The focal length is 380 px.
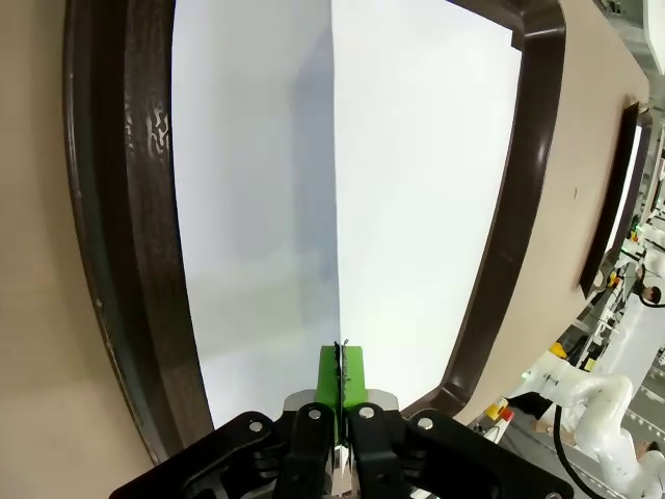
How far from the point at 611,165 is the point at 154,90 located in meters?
0.675

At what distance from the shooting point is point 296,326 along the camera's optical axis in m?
0.192

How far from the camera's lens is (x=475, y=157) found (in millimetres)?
227

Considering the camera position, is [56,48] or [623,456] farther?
[623,456]

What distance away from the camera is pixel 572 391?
2.598 feet

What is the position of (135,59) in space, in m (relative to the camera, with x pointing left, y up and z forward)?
(0.063, 0.063, 0.099)

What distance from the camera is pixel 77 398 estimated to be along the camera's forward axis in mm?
133

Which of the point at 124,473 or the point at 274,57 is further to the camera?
the point at 124,473

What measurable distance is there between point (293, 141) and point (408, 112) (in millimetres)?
68

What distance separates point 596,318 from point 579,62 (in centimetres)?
241.2

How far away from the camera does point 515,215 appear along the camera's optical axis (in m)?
0.267

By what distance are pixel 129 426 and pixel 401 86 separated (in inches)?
8.57

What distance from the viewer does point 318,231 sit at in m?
0.176

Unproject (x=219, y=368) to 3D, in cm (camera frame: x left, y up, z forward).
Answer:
(5.3, -5.6, 17.0)

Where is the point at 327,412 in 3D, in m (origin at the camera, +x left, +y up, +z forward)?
(0.001, -0.046, 0.101)

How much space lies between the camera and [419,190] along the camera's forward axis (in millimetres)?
207

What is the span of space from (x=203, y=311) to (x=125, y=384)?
1.86 inches

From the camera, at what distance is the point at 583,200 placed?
0.439 meters

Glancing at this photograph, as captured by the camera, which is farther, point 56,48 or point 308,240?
point 308,240

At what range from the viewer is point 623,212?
686mm

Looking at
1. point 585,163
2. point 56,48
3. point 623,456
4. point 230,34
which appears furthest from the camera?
point 623,456

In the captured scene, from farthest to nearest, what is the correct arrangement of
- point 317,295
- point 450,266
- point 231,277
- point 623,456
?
point 623,456 > point 450,266 > point 317,295 > point 231,277

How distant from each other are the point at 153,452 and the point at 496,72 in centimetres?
28.8
